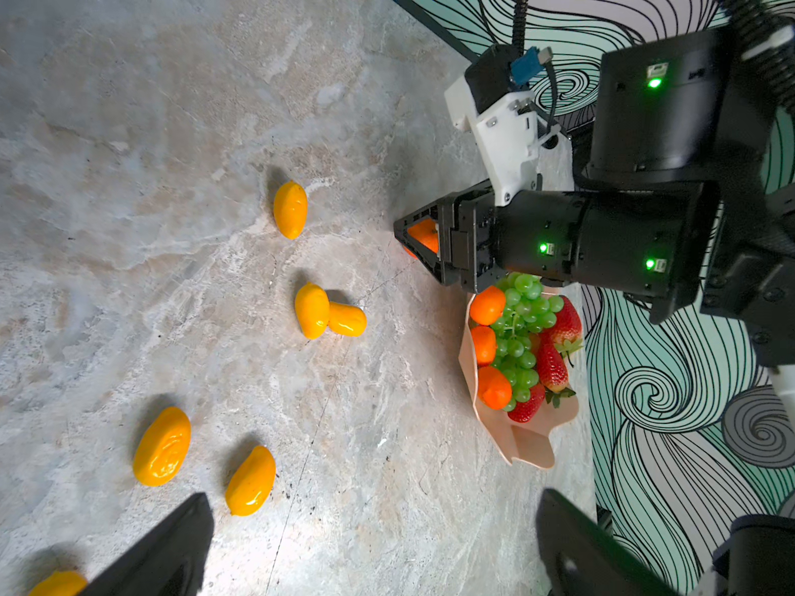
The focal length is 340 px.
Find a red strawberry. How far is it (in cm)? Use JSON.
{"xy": [522, 412], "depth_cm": 38.9}
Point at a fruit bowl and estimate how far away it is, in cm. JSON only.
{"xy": [522, 441], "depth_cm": 38.7}
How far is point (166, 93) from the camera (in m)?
0.214
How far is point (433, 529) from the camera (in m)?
0.350
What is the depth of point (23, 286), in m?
0.169
